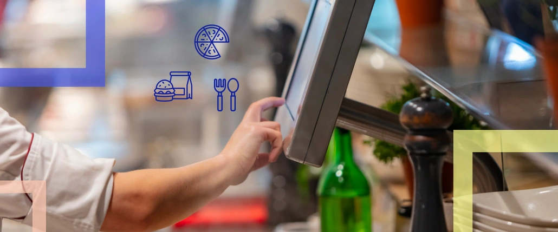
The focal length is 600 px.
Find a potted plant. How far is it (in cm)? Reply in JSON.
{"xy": [401, 152], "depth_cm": 112.1}
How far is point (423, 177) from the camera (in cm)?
82.5
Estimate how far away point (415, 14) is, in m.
1.075
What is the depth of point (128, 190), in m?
0.820
